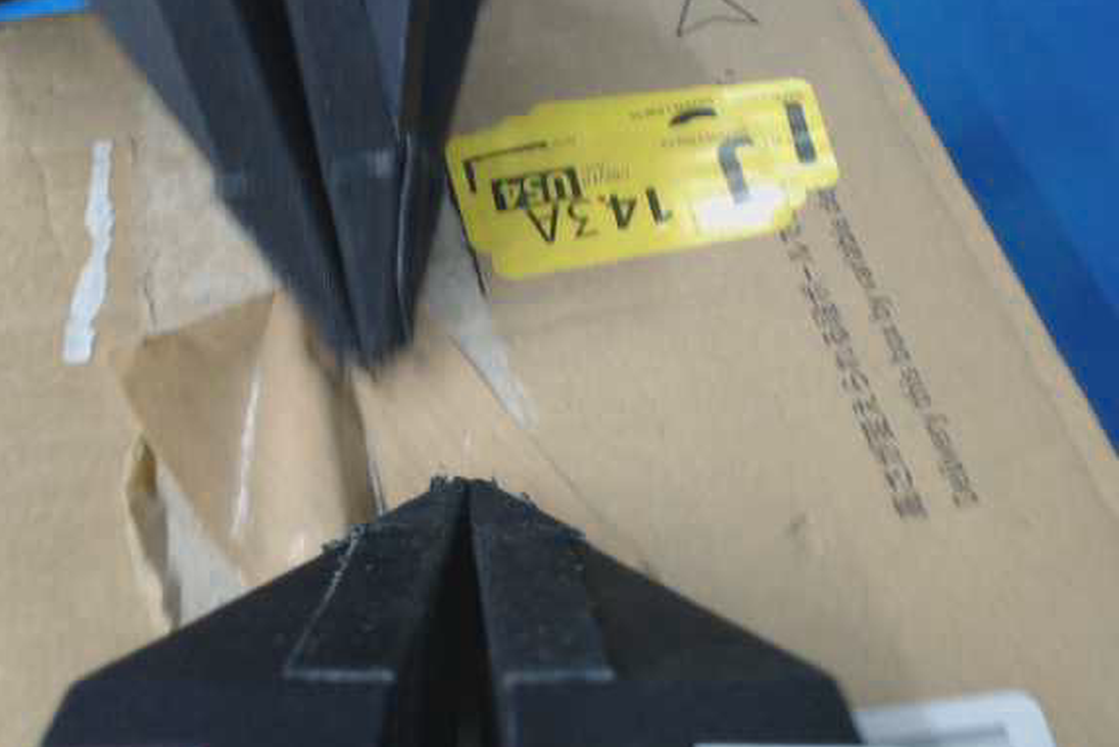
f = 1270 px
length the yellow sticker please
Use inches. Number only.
2.3
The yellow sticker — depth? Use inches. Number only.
7.8
